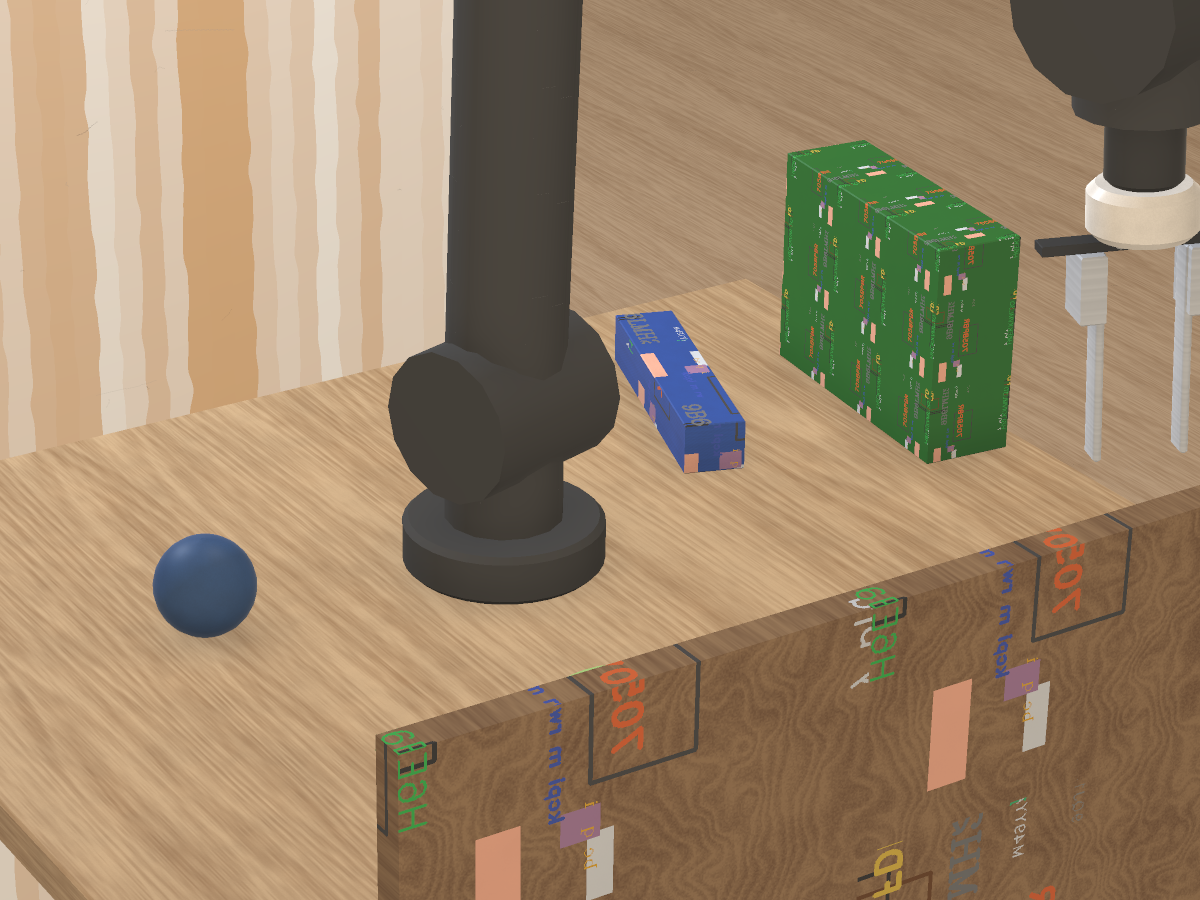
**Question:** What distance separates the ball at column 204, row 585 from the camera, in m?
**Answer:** 2.20

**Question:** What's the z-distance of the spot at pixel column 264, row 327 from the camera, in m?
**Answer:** 2.95

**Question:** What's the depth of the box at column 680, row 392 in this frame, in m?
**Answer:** 2.50

